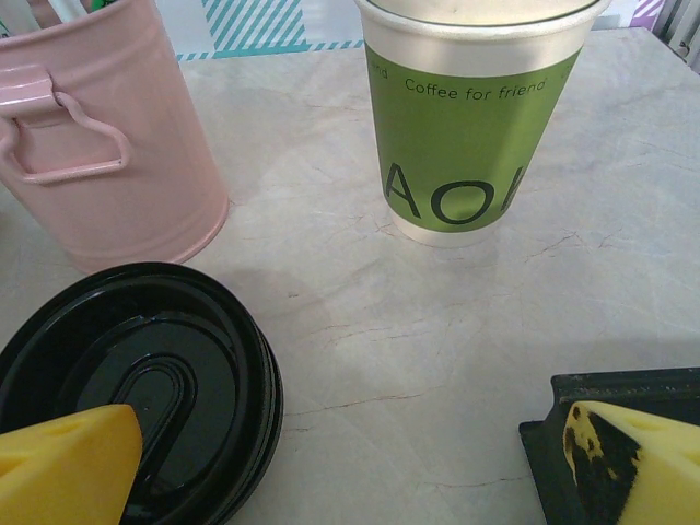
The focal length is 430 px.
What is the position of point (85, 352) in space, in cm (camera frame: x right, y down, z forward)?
(-9.4, 3.2, 15.4)

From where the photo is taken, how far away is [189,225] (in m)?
0.214

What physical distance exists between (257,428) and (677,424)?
3.90 inches

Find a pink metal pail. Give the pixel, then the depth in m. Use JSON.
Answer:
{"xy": [119, 142], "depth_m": 0.159}

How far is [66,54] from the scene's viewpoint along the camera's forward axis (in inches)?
5.49

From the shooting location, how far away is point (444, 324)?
0.189 metres

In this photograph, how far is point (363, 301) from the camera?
19.9cm

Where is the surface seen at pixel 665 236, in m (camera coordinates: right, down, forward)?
(0.160, -0.014, 0.212)

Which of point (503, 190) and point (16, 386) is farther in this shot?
point (503, 190)

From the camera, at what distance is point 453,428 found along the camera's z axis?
0.160m

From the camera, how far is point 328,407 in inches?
6.61

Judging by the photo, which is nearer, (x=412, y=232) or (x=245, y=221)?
(x=412, y=232)

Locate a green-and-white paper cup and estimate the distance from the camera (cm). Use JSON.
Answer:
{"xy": [470, 120], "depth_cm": 15.2}

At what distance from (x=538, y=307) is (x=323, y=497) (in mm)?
120

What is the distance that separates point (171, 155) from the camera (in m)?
0.186

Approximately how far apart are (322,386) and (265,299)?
0.053m

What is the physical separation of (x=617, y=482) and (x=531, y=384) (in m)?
0.096

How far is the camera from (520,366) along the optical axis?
174mm

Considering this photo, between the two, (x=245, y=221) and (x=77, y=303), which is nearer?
(x=77, y=303)
